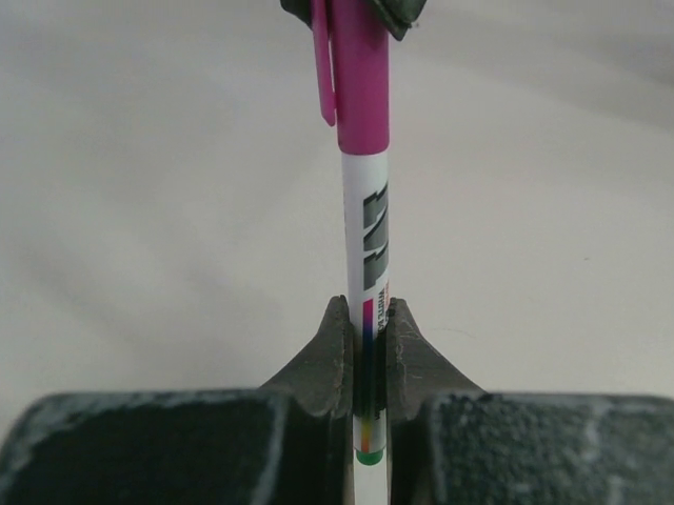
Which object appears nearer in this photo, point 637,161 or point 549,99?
point 637,161

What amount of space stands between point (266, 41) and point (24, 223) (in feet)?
0.713

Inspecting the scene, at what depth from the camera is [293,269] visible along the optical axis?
0.259 meters

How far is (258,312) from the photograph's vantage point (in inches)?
9.77

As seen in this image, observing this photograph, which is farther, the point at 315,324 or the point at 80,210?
the point at 80,210

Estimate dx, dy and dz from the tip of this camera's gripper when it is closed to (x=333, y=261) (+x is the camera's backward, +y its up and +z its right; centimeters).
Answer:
(-10.8, 1.3, -1.4)

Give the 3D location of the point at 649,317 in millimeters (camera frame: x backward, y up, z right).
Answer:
(-213, -33, 157)

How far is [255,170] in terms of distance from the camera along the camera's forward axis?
300 mm

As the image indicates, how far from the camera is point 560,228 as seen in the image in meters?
0.246

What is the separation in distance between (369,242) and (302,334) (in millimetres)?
147

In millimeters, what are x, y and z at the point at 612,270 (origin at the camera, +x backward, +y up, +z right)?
(-229, -10, 147)

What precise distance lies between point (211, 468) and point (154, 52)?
416 mm

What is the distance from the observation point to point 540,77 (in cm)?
30.9

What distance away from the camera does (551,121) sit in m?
0.287

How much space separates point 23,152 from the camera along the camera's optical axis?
0.341 metres

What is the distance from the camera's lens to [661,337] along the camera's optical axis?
208 millimetres

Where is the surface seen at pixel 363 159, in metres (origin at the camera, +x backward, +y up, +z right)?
(-0.090, 0.019, 0.005)

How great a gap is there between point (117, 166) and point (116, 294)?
3.92 inches

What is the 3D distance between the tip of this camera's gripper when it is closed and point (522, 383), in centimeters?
10.6

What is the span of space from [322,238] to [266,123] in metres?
0.107

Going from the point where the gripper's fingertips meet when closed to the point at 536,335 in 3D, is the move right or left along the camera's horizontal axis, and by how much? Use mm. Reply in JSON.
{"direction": "right", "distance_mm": 88}

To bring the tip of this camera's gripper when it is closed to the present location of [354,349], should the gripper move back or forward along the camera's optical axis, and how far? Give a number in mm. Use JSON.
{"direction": "back", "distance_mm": 49}

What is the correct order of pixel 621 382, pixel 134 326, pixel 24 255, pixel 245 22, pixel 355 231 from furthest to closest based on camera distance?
pixel 245 22 → pixel 24 255 → pixel 134 326 → pixel 621 382 → pixel 355 231

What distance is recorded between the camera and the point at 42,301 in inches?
10.74

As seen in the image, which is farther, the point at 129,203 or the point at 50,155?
the point at 50,155

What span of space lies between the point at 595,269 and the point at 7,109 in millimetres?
429

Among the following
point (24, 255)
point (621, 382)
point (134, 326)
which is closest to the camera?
point (621, 382)
